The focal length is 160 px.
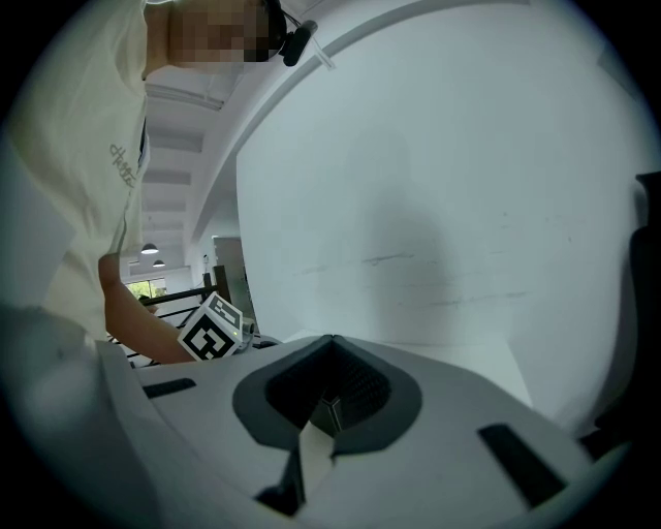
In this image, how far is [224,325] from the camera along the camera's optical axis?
0.518 feet

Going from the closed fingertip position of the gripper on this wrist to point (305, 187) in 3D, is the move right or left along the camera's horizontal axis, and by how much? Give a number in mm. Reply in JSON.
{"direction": "left", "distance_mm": 102}

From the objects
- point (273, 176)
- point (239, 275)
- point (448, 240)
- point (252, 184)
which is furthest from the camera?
point (239, 275)

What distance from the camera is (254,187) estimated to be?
0.857 metres

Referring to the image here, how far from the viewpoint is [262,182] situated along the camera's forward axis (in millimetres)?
795

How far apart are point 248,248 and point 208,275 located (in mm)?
2380

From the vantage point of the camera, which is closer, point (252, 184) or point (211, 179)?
point (252, 184)

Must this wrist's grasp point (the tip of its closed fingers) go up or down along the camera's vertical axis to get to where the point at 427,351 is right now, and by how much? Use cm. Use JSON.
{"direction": "down", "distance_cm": 21.5}

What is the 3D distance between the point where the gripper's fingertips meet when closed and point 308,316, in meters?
0.630

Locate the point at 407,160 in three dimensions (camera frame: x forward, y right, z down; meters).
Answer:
(0.374, 0.217, -0.292)

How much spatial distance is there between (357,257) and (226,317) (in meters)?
0.412

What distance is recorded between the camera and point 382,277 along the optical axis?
470 mm

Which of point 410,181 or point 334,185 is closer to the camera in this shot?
point 410,181

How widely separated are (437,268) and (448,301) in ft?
0.318

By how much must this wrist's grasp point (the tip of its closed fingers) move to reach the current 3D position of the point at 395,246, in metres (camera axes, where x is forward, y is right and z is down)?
(0.330, 0.192, -0.101)

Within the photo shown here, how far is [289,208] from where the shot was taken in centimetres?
67.9

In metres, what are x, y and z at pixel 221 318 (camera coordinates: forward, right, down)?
(0.165, -0.137, 0.069)

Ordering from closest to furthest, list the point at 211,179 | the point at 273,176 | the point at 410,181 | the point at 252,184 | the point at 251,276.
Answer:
the point at 410,181 → the point at 273,176 → the point at 252,184 → the point at 251,276 → the point at 211,179

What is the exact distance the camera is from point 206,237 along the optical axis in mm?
3365

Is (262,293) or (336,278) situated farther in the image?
(262,293)

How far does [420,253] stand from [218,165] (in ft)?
5.832

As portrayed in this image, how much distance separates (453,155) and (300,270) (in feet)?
2.229

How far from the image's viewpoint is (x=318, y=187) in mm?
569

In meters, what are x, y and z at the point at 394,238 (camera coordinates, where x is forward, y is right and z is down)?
(0.434, 0.182, -0.072)

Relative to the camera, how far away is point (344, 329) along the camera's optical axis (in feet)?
1.907

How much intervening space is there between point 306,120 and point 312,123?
2.25 inches

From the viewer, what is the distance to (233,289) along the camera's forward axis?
366.1cm
